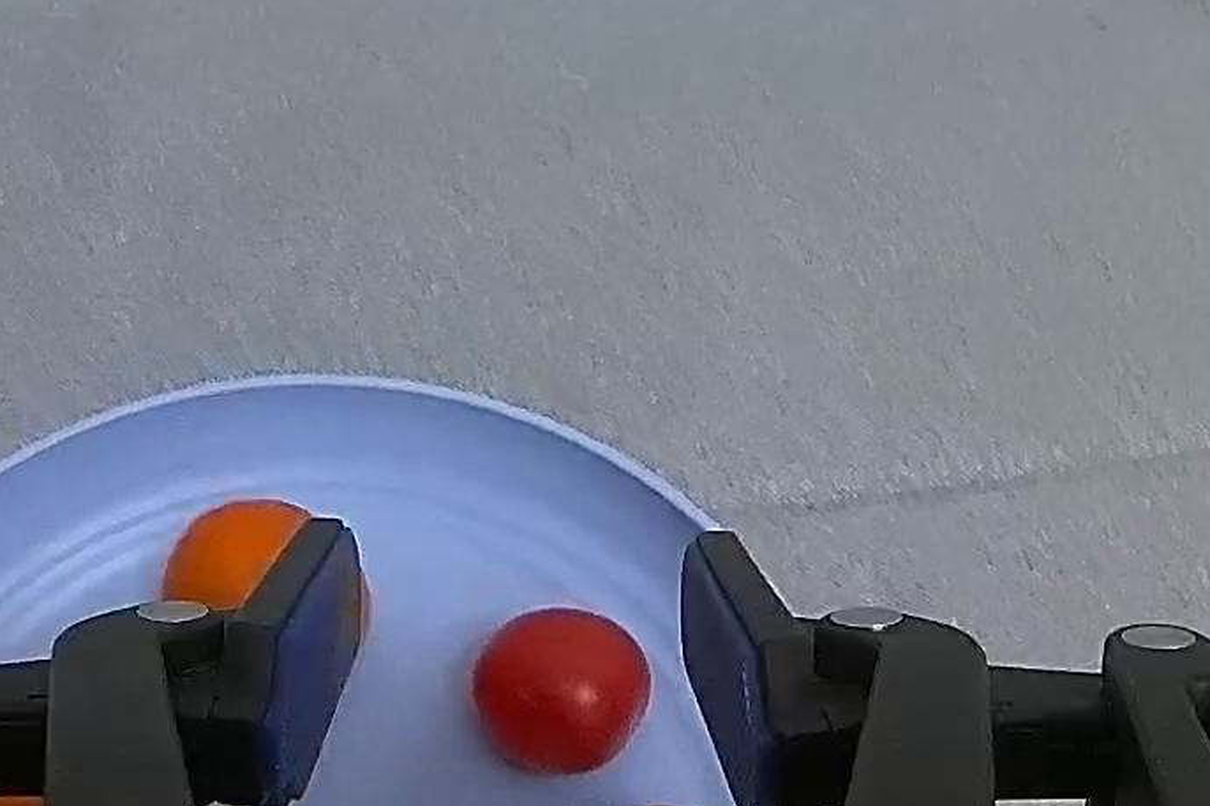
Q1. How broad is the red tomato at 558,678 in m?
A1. 0.031 meters.

